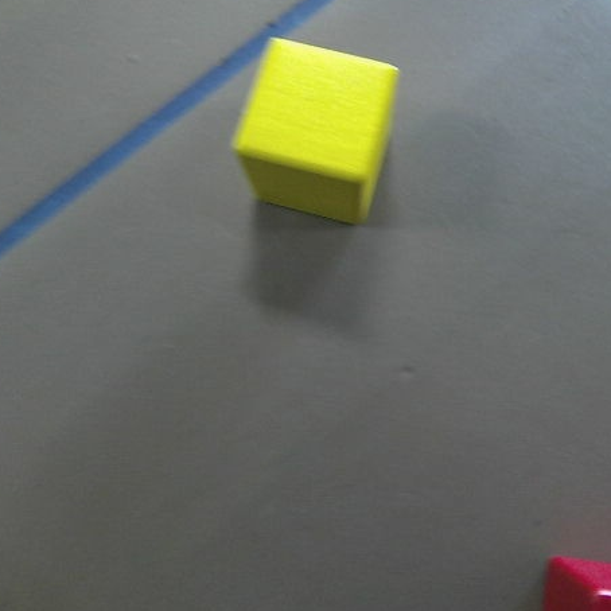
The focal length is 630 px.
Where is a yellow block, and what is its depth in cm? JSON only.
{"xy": [311, 135], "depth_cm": 23.5}
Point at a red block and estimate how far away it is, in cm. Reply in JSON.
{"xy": [590, 592], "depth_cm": 22.0}
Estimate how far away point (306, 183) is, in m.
0.249
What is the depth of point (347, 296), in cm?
27.8
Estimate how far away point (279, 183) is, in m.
0.257
